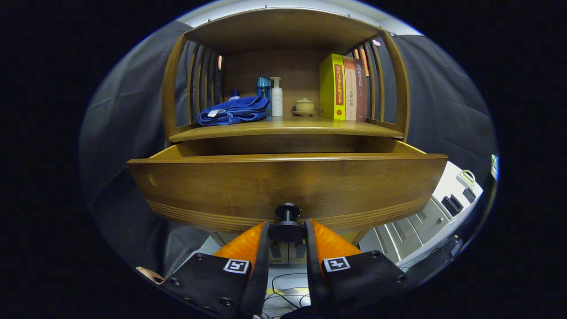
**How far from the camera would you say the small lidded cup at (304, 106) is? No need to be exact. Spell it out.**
forty-seven centimetres

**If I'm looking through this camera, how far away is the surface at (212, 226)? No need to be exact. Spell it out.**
sixteen centimetres

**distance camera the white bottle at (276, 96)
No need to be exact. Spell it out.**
forty-eight centimetres

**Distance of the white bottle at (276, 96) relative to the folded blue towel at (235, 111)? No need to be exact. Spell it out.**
twenty-three centimetres

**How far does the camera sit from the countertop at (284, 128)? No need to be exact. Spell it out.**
twenty-five centimetres

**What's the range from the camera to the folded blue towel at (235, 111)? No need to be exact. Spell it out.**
thirty-two centimetres

